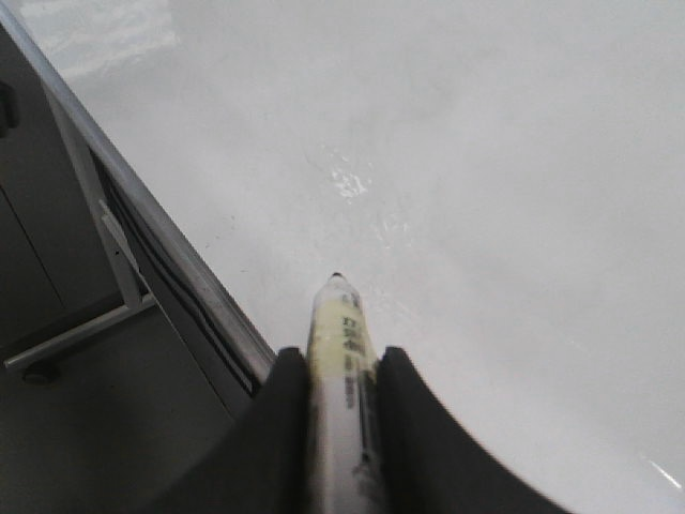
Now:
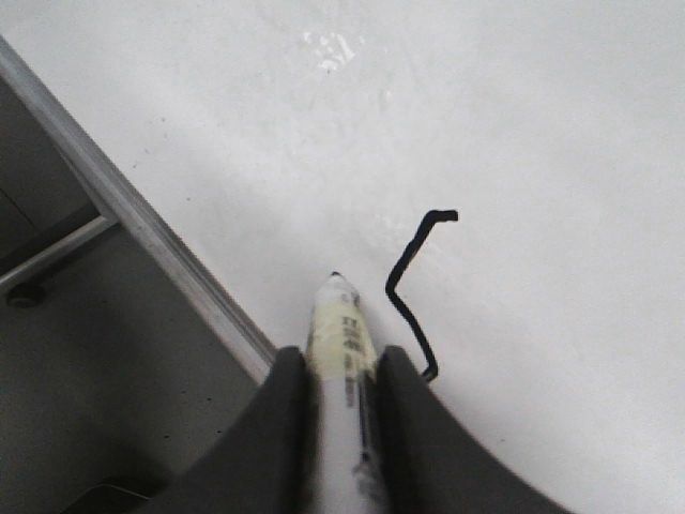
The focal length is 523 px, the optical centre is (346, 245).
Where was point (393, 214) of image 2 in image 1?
[380, 287]
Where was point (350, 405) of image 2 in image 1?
moved
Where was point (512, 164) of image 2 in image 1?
[452, 259]
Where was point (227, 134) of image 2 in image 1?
[276, 230]
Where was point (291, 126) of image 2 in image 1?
[320, 228]
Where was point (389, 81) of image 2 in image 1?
[383, 206]
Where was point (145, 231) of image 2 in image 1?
[207, 292]
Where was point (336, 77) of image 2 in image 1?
[351, 200]
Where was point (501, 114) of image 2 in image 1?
[447, 229]
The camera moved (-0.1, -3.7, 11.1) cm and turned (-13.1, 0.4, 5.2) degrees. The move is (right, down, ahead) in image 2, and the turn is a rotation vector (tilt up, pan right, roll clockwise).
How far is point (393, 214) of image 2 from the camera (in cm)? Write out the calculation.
Match in image 1: (380, 287)
Lens distortion: small
Corrected for the turn = (380, 287) rotated by (13.1, -0.4, -5.2) degrees = (375, 164)
Disparity in y = 164 - 214 = -50 px
Pixels from centre = 164 - 245 = -81 px
Depth = (focal length * move down - pixels from centre * move ahead) / disparity = (523 * (-3.7) - (-81) * 11.1) / (-50) = (-1935.1 - (-899.1)) / (-50) = -1036 / (-50) = 20.7 cm
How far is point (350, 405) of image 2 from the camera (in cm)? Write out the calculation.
Match in image 1: it moved, so can't triangulate
Estimated depth ~ 9.8 cm
